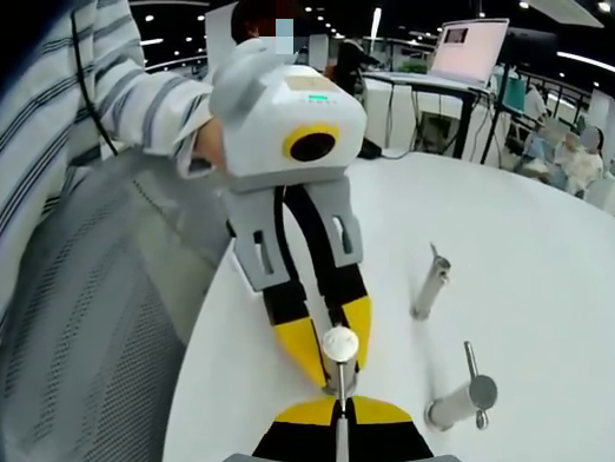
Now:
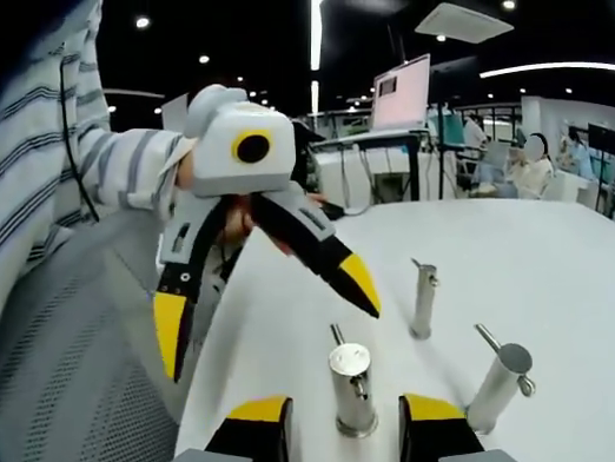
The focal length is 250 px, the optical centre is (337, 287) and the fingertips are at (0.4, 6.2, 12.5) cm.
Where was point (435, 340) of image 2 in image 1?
[430, 325]
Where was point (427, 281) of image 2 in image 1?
[437, 273]
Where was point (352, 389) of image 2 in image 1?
[336, 368]
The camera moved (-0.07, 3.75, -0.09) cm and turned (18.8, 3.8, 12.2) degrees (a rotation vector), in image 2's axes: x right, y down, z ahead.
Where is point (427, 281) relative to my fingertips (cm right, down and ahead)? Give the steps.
Match in image 1: (437, 273)
Lens distortion: small
Without the rotation = (437, 273) rotated by (-18.8, -3.8, -12.2) degrees = (424, 336)
Shift in y = 336 - 281 = 55 px
Pixels from centre = 336 - 287 = 49 px
Depth = (focal length × move down - pixels from centre × move ahead) / shift = (250 × 3.75 - 49 × (-0.09)) / 55 = (937.5 - (-4.41)) / 55 = 941.91 / 55 = 17.1 cm
Right of the camera ≈ 6.4 cm
Down from the camera ≈ -0.5 cm
Offset = (right, down, depth) - fingertips = (6.4, -0.5, 17.1) - (0.4, 6.2, 12.5) = (6.0, -6.7, 4.6) cm
Would the fingertips close on that exact spot? no
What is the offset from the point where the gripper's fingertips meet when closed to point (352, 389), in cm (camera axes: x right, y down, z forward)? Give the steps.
Match in image 1: (336, 368)
Lens distortion: small
Without the rotation = (336, 368) rotated by (-18.8, -3.8, -12.2) degrees = (348, 473)
Shift in y = 473 - 389 = 84 px
Pixels from centre = 473 - 287 = 186 px
Depth = (focal length × move down - pixels from centre × move ahead) / shift = (250 × 3.75 - 186 × (-0.09)) / 84 = (937.5 - (-16.74)) / 84 = 954.24 / 84 = 11.4 cm
Right of the camera ≈ 0.7 cm
Down from the camera ≈ 4.9 cm
Offset = (right, down, depth) - fingertips = (0.7, 4.9, 11.4) - (0.4, 6.2, 12.5) = (0.3, -1.3, -1.1) cm
Would the fingertips close on that exact spot? maybe
